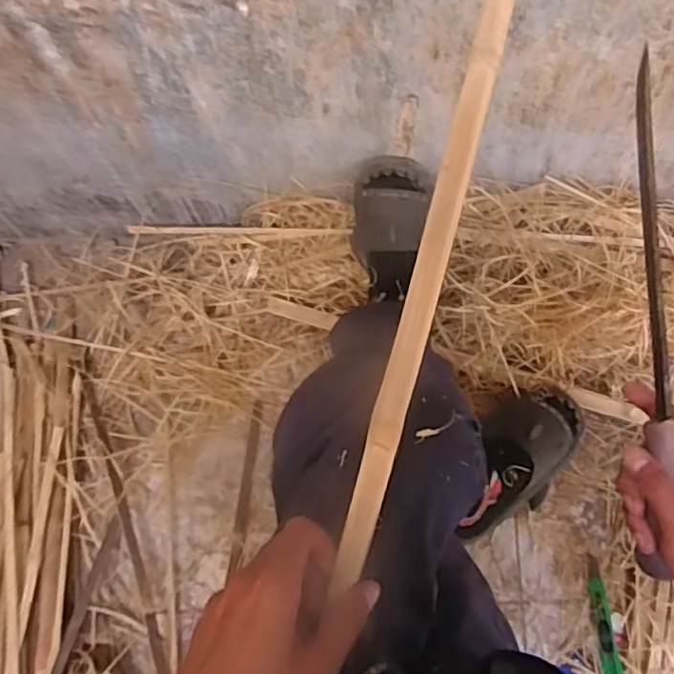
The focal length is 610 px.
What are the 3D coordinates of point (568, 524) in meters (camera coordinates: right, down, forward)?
(0.363, 0.288, 0.932)

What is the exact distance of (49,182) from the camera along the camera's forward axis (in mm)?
989

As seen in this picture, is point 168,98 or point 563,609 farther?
point 563,609

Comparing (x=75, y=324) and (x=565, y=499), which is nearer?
(x=565, y=499)

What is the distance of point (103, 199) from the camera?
3.381 ft

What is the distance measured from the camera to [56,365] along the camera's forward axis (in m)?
1.066

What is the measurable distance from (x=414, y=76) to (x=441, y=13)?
0.100 meters

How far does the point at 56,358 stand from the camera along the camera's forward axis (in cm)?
107.1

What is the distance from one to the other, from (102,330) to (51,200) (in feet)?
0.737

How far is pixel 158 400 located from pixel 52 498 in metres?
0.193

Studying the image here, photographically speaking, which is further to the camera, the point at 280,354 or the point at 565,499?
the point at 280,354

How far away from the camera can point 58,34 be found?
709mm

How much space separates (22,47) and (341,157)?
0.406 meters

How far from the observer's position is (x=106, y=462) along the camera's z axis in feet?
3.318

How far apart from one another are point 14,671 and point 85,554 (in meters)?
0.147

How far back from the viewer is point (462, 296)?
37.58 inches

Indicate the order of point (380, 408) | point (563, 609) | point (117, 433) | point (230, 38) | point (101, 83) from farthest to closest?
point (117, 433) → point (563, 609) → point (101, 83) → point (230, 38) → point (380, 408)

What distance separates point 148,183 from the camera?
97.9cm

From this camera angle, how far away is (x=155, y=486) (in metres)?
1.027

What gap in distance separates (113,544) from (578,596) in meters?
0.681

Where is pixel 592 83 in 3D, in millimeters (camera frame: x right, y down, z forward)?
(328, -327, 710)

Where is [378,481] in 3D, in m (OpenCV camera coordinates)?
(0.032, 0.097, 0.429)

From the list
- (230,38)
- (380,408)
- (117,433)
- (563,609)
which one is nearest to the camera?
(380,408)
